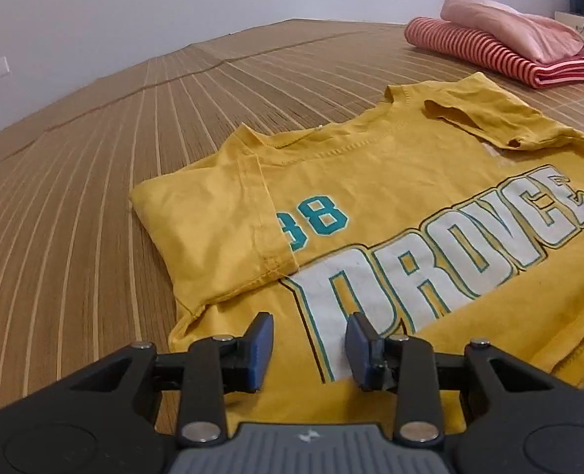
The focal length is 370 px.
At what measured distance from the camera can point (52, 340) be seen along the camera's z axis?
0.189 metres

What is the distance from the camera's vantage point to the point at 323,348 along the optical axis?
150 mm

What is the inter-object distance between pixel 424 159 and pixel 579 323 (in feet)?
0.556

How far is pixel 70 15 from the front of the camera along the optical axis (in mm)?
1189

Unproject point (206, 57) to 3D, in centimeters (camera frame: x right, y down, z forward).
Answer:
(-24.1, -49.7, 91.5)

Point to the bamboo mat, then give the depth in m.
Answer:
(90,164), 0.420 m

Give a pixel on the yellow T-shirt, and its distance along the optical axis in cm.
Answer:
(411, 203), 22.1 cm

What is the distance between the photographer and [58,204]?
342mm

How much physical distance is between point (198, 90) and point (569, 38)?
0.609m

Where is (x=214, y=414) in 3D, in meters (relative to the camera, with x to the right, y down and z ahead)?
(-0.016, 0.035, 0.066)

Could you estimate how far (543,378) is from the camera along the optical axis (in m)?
0.068

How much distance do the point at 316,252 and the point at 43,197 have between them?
37.1 cm

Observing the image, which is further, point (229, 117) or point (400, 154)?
point (229, 117)

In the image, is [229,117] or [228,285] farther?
[229,117]

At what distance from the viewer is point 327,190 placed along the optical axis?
24.6 cm

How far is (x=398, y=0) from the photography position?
1.692 meters

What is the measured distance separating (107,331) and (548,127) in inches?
14.40

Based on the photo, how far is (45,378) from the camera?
0.546 feet

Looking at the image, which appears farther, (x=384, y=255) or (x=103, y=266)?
(x=103, y=266)
